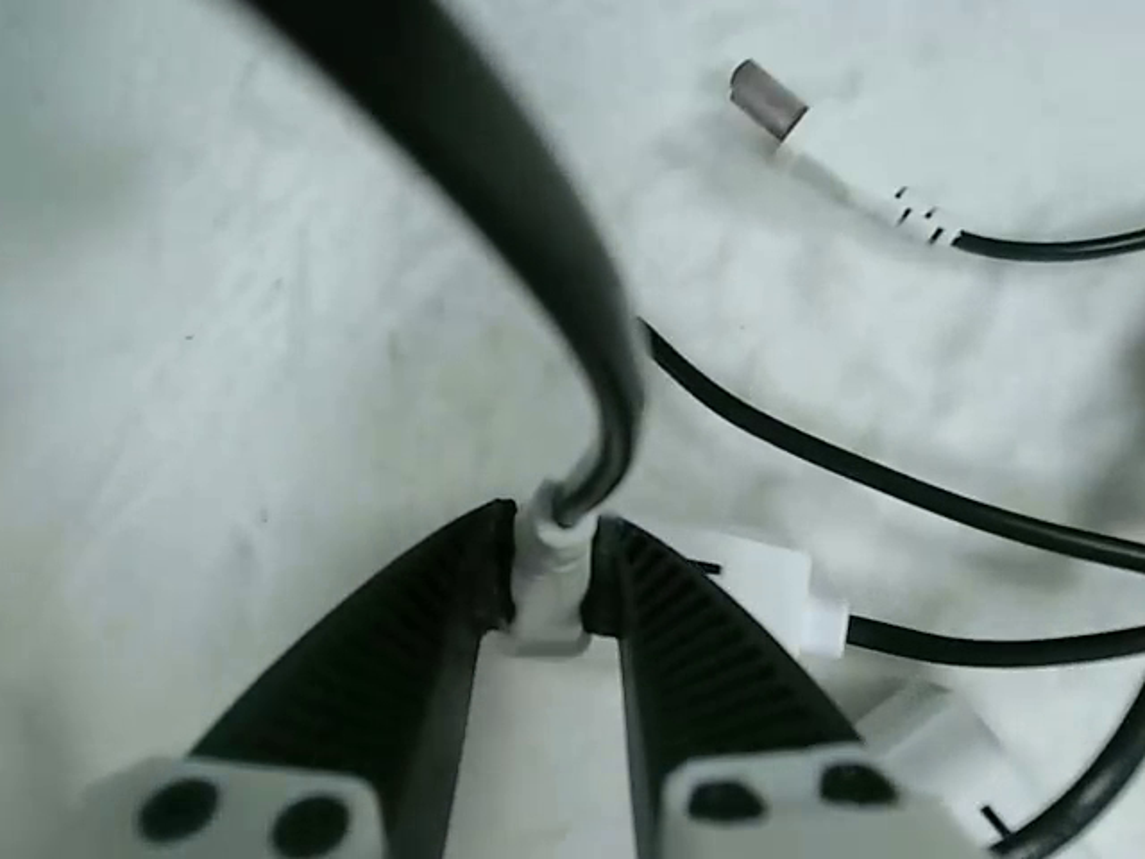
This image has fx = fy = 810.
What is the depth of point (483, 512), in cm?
13.4
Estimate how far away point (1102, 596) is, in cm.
14.7
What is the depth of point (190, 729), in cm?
17.9
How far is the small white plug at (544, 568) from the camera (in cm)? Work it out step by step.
Actual span ~ 1.2 cm
Edges: (513, 567), (591, 572)
Apparent span = sqrt((591 - 513)**2 + (572 - 567)**2) = 78 px
Distance from the camera = focal length * actual span / apparent span = 810 * 1.2 / 78 = 12.5 cm
